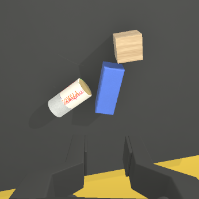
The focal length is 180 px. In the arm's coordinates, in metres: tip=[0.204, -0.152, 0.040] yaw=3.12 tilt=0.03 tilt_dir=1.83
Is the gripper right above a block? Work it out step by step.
Block: pixel (108, 87)
Spot straight below the gripper: (99, 78)
Gap right in the picture: about 0.010 m
Gap up in the picture: about -0.002 m
Picture right, in the arm's axes = (cos(yaw), sin(yaw)) = (cos(3.12), sin(3.12)) = (-1.000, 0.022)
Picture up, in the arm's axes = (-sin(yaw), cos(yaw)) = (-0.022, -1.000)
Move = gap right * picture right + gap up * picture up = 0.010 * (-1.000, 0.022) + (-0.002) * (-0.022, -1.000) = (-0.010, 0.002) m
Target = tip + move = (0.204, -0.152) + (-0.010, 0.002) = (0.194, -0.150) m
Distance to move = sqrt((-0.010)^2 + 0.002^2) = 0.010 m
Lined up (within 0.02 m)? 0.010 < 0.02, so yes
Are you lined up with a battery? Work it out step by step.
Battery: pixel (69, 98)
Spot straight below the gripper: (99, 78)
Gap right in the picture: about -0.035 m
Gap up in the picture: about -0.015 m
Picture right, in the arm's axes = (cos(yaw), sin(yaw)) = (cos(3.12), sin(3.12)) = (-1.000, 0.022)
Picture up, in the arm's axes = (-sin(yaw), cos(yaw)) = (-0.022, -1.000)
Move = gap right * picture right + gap up * picture up = -0.035 * (-1.000, 0.022) + (-0.015) * (-0.022, -1.000) = (0.035, 0.014) m
Target = tip + move = (0.204, -0.152) + (0.035, 0.014) = (0.239, -0.138) m
Distance to move = sqrt(0.035^2 + 0.014^2) = 0.038 m
Lined up (within 0.02 m)? 0.038 >= 0.02, so no
